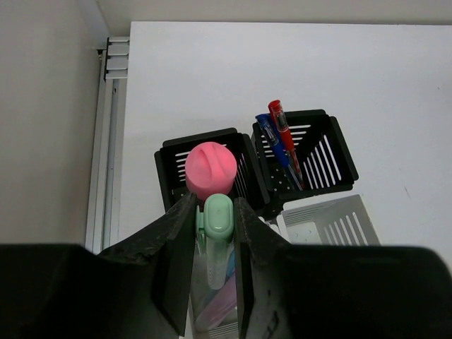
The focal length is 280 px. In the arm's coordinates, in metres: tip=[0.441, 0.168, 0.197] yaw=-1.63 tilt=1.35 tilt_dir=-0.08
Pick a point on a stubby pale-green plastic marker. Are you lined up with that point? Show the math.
Stubby pale-green plastic marker: pixel (217, 224)
Where the gripper would land if lowered straight down: (214, 203)
Offset right in the picture ≈ 0.001 m
Offset up in the picture ≈ -0.018 m
Picture right, in the arm's axes = (cos(yaw), sin(yaw)) = (cos(-1.63), sin(-1.63)) = (-0.059, -0.998)
Picture up, in the arm's axes = (-sin(yaw), cos(yaw)) = (0.998, -0.059)
Move = offset right × picture right + offset up × picture up = 0.001 × (-0.059, -0.998) + (-0.018) × (0.998, -0.059) = (-0.018, 0.000) m
Goal = tip + move = (0.441, 0.168) + (-0.018, 0.000) = (0.423, 0.168) m
Distance to move = √((-0.018)² + 0.000²) = 0.018 m
Lined up (within 0.02 m)? 0.018 < 0.02, so yes
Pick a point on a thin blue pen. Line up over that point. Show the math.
Thin blue pen: pixel (274, 145)
Where the gripper would land if lowered straight down: (214, 203)
Offset right in the picture ≈ 0.059 m
Offset up in the picture ≈ 0.093 m
Picture right, in the arm's axes = (cos(yaw), sin(yaw)) = (cos(-1.63), sin(-1.63)) = (-0.059, -0.998)
Picture up, in the arm's axes = (-sin(yaw), cos(yaw)) = (0.998, -0.059)
Move = offset right × picture right + offset up × picture up = 0.059 × (-0.059, -0.998) + 0.093 × (0.998, -0.059) = (0.089, -0.064) m
Goal = tip + move = (0.441, 0.168) + (0.089, -0.064) = (0.530, 0.104) m
Distance to move = √(0.089² + (-0.064)²) = 0.110 m
Lined up before moving (within 0.02 m)? 0.110 ≥ 0.02, so no
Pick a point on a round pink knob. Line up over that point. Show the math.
Round pink knob: pixel (210, 169)
Where the gripper would land if lowered straight down: (214, 203)
Offset right in the picture ≈ -0.003 m
Offset up in the picture ≈ 0.043 m
Picture right, in the arm's axes = (cos(yaw), sin(yaw)) = (cos(-1.63), sin(-1.63)) = (-0.059, -0.998)
Picture up, in the arm's axes = (-sin(yaw), cos(yaw)) = (0.998, -0.059)
Move = offset right × picture right + offset up × picture up = -0.003 × (-0.059, -0.998) + 0.043 × (0.998, -0.059) = (0.043, 0.000) m
Goal = tip + move = (0.441, 0.168) + (0.043, 0.000) = (0.484, 0.168) m
Distance to move = √(0.043² + 0.000²) = 0.043 m
Lined up before moving (within 0.02 m)? 0.043 ≥ 0.02, so no
